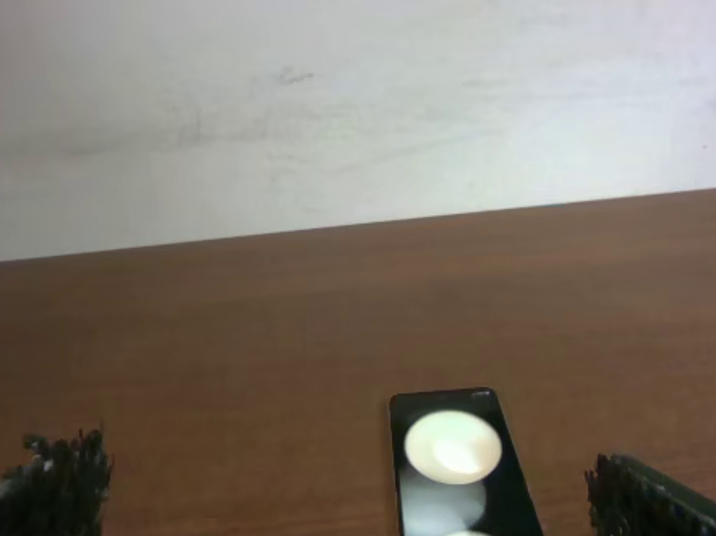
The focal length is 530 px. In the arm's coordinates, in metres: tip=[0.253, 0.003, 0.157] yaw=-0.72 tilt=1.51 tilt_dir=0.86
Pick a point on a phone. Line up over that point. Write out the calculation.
Phone: at (467, 517)
Going straight down, the gripper lands: below the image
Gap right in the image ≈ 0.038 m
Gap up in the image ≈ 0.113 m
Image right, in the arm's axes = (cos(yaw), sin(yaw)) = (cos(-0.72), sin(-0.72)) = (0.752, -0.659)
Image up, in the arm's axes = (-sin(yaw), cos(yaw)) = (0.659, 0.752)
Move = gap right × image right + gap up × image up = 0.038 × (0.752, -0.659) + 0.113 × (0.659, 0.752) = (0.103, 0.060) m
Goal = tip + move = (0.253, 0.003) + (0.103, 0.060) = (0.356, 0.063) m
Distance to move = √(0.103² + 0.060²) = 0.119 m
Lined up already (within 0.02 m)? 0.119 ≥ 0.02, so no
